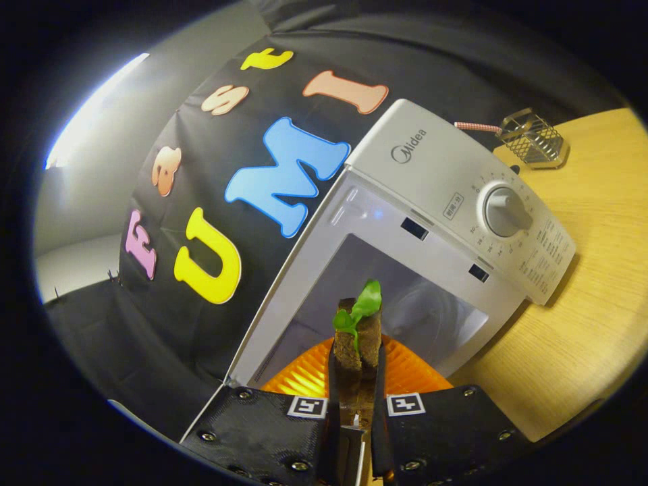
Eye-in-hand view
Input: Need depth of the orange ribbed plate at 297,381 from the camera. A rough figure will do.
Output: It's about 8 cm away.
Input: From the camera's point of view, is the microwave at 459,202 or the spot at 338,118 farther away?
Output: My answer is the spot at 338,118.
Input: I want the one farther from the camera, the spot at 316,262 or the spot at 478,233.
Output: the spot at 316,262
Input: Estimate the camera's range to the spot at 190,275. A rough figure will do.
Output: Looks like 75 cm.
Input: what is distance of the spot at 200,186 to the camera
A rough figure will do.
Output: Roughly 69 cm from the viewpoint.
Input: Give me the range from the camera to the spot at 484,360. A rough figure will do.
Output: About 16 cm.
